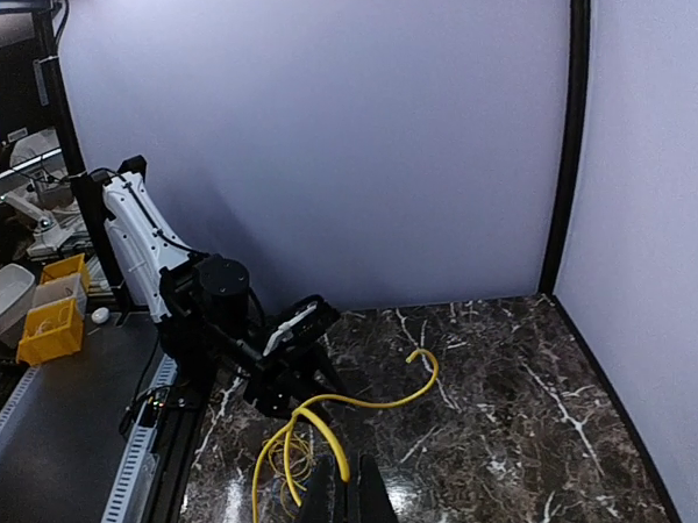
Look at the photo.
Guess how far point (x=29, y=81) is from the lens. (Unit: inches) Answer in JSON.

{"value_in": 24.6}

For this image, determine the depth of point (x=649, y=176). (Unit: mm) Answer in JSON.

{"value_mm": 490}

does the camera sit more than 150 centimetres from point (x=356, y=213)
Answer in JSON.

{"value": false}

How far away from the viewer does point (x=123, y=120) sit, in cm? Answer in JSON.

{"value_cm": 65.4}

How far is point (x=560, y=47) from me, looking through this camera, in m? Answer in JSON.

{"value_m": 0.609}

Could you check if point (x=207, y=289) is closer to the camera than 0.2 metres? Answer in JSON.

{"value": false}

